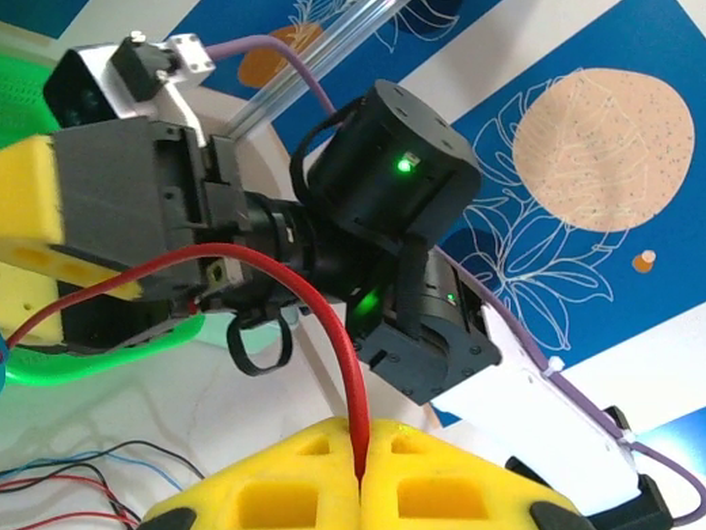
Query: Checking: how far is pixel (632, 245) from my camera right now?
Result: Estimated at 754 mm.
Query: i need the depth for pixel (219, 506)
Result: That's 65 mm.
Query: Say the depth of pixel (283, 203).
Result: Roughly 259 mm from the viewpoint.
